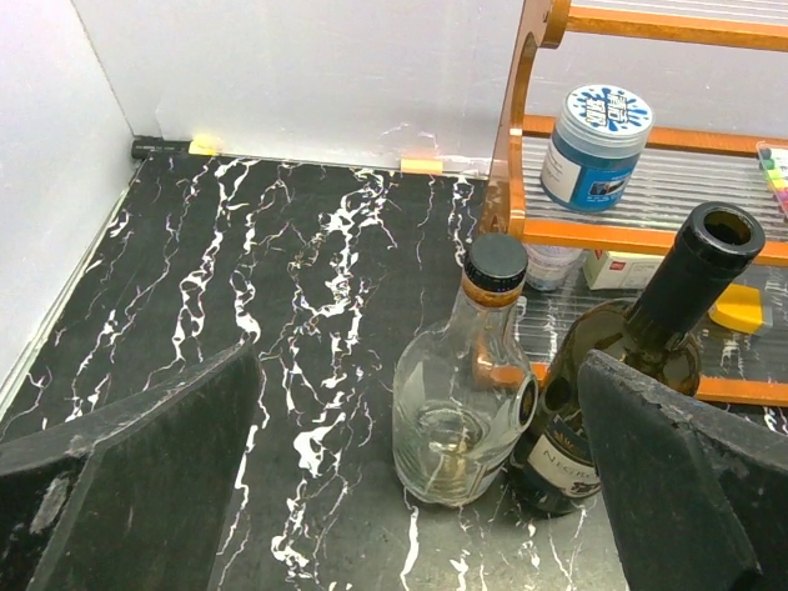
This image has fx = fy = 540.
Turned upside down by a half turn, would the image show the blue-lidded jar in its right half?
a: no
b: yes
a

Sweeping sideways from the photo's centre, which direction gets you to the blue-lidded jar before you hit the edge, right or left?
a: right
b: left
a

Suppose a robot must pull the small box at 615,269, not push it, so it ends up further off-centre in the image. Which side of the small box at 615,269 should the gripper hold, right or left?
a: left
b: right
b

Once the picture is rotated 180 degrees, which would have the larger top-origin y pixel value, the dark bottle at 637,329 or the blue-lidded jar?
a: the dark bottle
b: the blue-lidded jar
b

